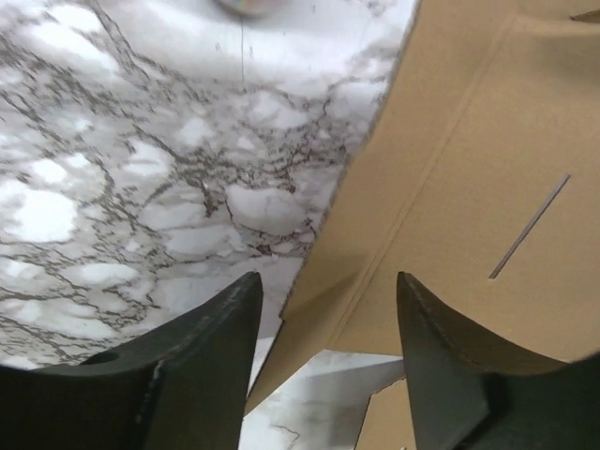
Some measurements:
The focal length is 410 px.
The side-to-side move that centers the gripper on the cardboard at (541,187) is 9.9 cm right.
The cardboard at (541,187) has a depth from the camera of 19.1 cm.
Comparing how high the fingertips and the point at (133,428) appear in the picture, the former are higher.
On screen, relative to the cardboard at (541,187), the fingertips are lower.
